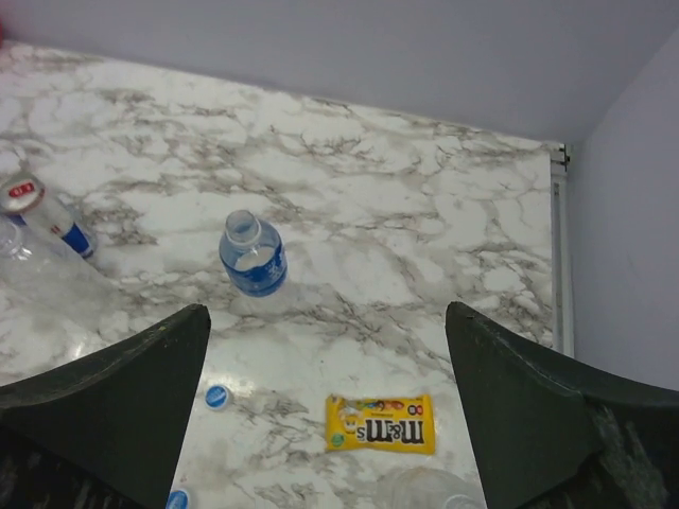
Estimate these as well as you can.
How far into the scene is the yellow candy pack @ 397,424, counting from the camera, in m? 0.475 m
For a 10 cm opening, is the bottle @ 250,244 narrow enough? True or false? true
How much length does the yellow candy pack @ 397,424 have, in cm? 12.5 cm
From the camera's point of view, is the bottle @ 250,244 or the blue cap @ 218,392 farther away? the blue cap
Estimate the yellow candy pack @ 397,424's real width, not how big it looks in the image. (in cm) 5.4 cm
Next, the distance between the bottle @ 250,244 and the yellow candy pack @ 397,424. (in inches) 10.5 in
